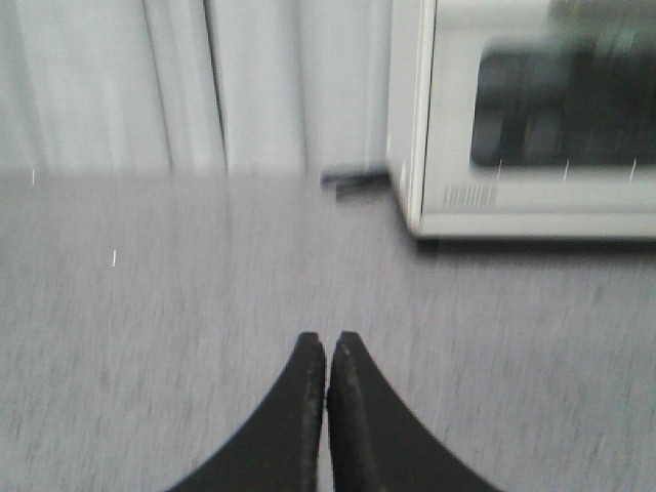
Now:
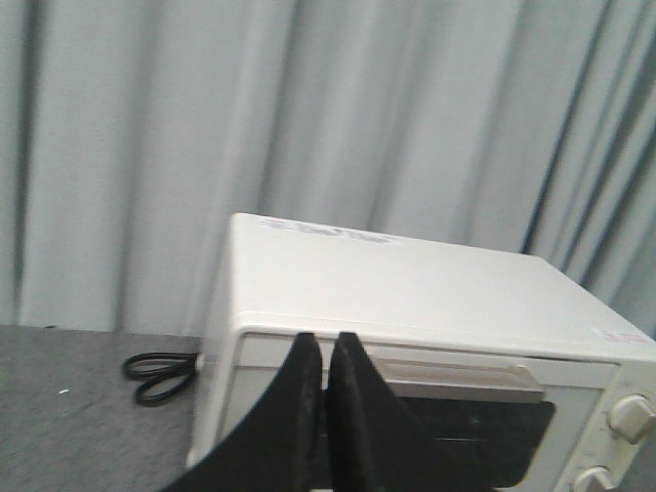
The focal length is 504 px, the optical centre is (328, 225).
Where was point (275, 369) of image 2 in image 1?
[472, 41]
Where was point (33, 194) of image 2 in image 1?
[226, 41]
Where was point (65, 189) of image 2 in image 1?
[250, 32]
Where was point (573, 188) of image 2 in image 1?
out of view
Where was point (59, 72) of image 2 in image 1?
out of view
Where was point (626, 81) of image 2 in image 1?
out of view
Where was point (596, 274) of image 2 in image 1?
out of view
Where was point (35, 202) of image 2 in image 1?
[229, 49]
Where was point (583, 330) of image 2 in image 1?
out of view
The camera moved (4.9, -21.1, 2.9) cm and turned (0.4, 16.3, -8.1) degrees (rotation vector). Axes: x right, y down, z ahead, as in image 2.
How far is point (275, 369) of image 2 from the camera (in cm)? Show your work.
Same point in image 1: (472, 41)
Lens distortion: small
Corrected for the turn = (472, 41) rotated by (-0.4, -16.3, 8.1) degrees = (348, 64)
Disparity in y = 64 − 369 = -305 px
Pixels from centre = 64 − 225 = -161 px
Depth = (focal length × move down − pixels from centre × move ahead) ÷ disparity = (504 × (-21.1) − (-161) × 2.9) ÷ (-305) = (-10634.4 − (-466.9)) ÷ (-305) = -10167.5 ÷ (-305) = 33.3 cm
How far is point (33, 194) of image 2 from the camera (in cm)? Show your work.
Same point in image 1: (226, 41)
Lens distortion: small
Corrected for the turn = (226, 41) rotated by (-0.4, -16.3, 8.1) degrees = (95, 3)
Disparity in y = 3 − 194 = -191 px
Pixels from centre = 3 − 225 = -222 px
Depth = (focal length × move down − pixels from centre × move ahead) ÷ disparity = (504 × (-21.1) − (-222) × 2.9) ÷ (-191) = (-10634.4 − (-643.8)) ÷ (-191) = -9990.6 ÷ (-191) = 52.3 cm
